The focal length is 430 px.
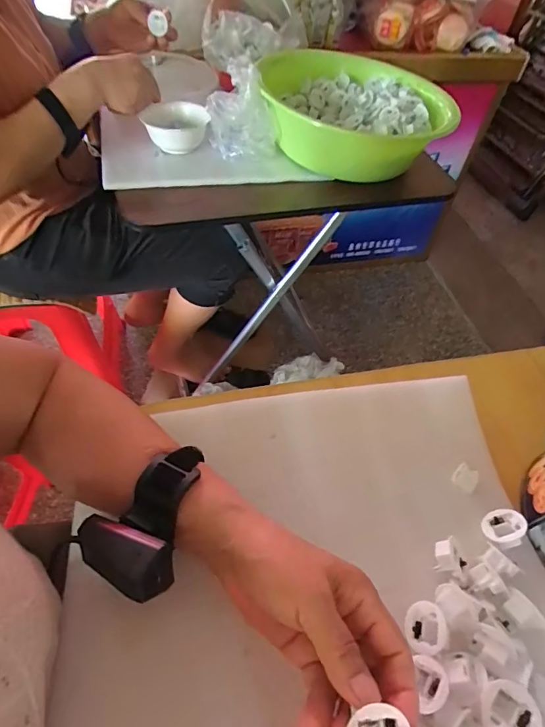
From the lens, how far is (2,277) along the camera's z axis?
0.770 meters

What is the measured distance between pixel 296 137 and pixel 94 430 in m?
0.576

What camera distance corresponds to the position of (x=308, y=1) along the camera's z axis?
962 millimetres

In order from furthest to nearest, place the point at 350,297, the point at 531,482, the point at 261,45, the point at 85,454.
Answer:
the point at 350,297, the point at 261,45, the point at 531,482, the point at 85,454

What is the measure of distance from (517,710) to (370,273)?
1481 millimetres

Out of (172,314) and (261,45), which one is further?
(172,314)

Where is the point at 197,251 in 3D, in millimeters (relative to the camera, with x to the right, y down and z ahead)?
(-141, -212, 813)

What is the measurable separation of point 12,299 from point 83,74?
41.4cm

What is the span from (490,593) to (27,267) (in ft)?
2.641

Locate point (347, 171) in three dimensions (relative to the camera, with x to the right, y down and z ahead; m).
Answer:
(0.128, -0.327, 0.732)

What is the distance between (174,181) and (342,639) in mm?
651

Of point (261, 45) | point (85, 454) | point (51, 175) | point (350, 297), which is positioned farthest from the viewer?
point (350, 297)

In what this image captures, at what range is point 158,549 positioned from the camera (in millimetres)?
271

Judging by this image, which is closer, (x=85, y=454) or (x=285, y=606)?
(x=285, y=606)

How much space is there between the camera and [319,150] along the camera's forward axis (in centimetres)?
69.3

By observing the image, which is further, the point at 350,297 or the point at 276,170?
the point at 350,297

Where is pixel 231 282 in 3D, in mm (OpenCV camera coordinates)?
(-88, -172, 920)

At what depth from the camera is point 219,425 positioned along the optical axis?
1.261 feet

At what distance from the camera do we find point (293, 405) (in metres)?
0.384

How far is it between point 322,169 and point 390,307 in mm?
880

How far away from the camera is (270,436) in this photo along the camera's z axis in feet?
1.277

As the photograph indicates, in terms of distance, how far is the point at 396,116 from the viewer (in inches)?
28.06

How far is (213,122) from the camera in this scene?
0.712 metres
